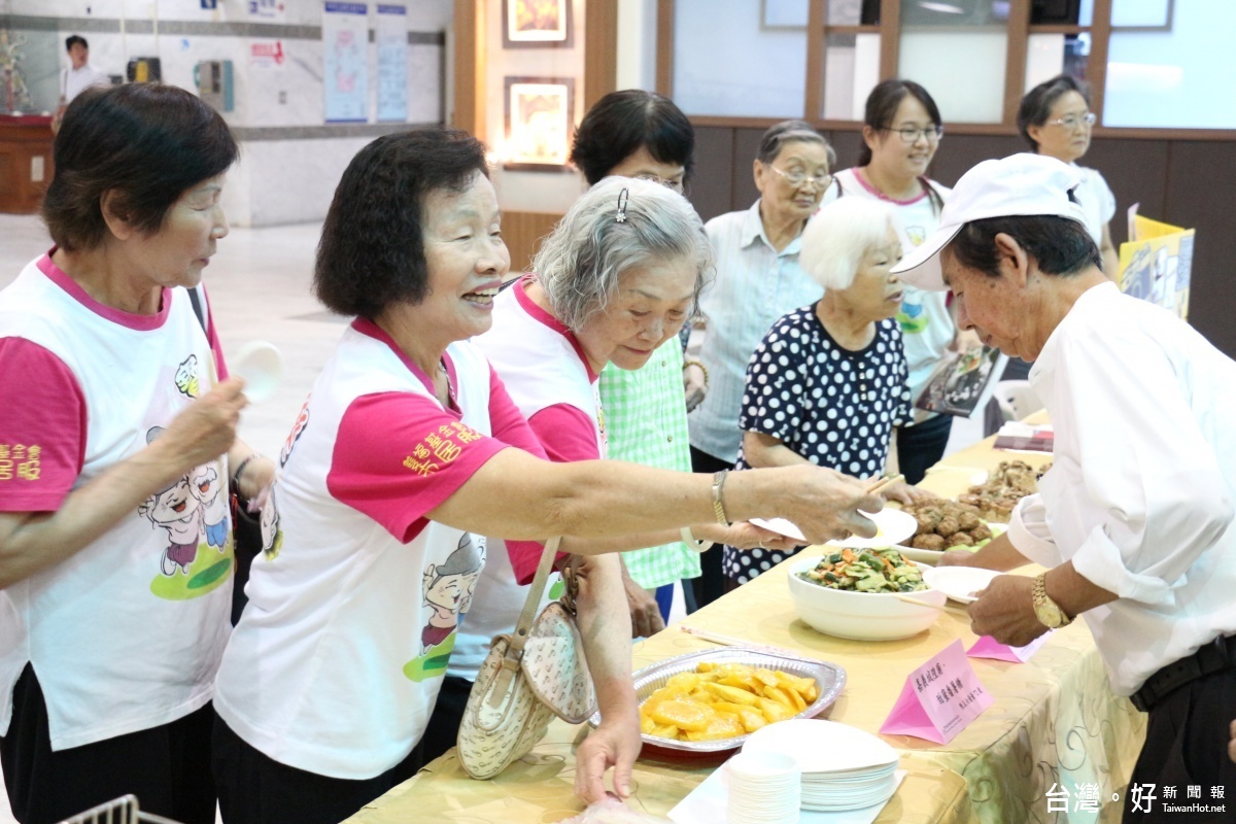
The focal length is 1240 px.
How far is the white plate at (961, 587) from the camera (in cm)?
233.6
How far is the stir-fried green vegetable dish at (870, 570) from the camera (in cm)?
224.2
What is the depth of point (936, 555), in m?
2.496
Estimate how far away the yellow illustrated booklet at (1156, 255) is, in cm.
403.9
